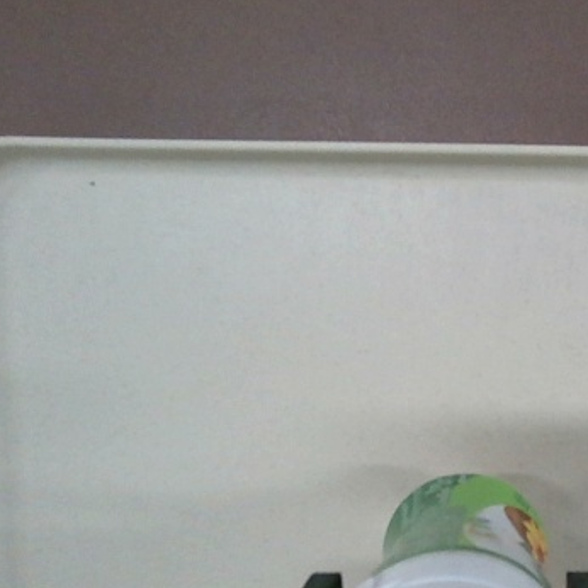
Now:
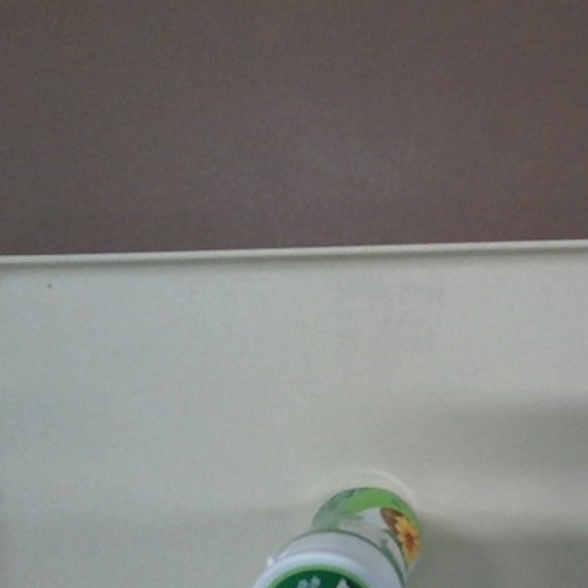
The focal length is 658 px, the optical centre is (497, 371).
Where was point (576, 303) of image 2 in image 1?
out of view
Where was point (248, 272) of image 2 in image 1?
[343, 177]
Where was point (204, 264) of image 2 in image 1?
[288, 164]
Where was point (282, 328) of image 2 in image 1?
[381, 251]
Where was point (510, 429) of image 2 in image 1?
out of view
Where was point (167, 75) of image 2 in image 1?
out of view
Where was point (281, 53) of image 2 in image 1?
out of view
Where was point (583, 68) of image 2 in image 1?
out of view
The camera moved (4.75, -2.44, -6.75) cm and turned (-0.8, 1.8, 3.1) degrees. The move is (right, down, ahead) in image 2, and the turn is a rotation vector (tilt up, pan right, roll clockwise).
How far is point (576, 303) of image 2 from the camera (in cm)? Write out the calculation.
In image 1: out of view, so can't triangulate
Estimated depth ~ 30.1 cm
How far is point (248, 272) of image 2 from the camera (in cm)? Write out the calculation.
In image 1: (343, 177)
Lens distortion: small
Corrected for the turn = (343, 177) rotated by (0.8, -1.8, -3.1) degrees = (310, 175)
Disparity in y = 175 - 272 = -97 px
Pixels from centre = 175 - 371 = -196 px
Depth = (focal length * move down - pixels from centre * move ahead) / disparity = (658 * (-2.44) - (-196) * (-6.75)) / (-97) = (-1605.52 - 1323) / (-97) = -2928.52 / (-97) = 30.2 cm
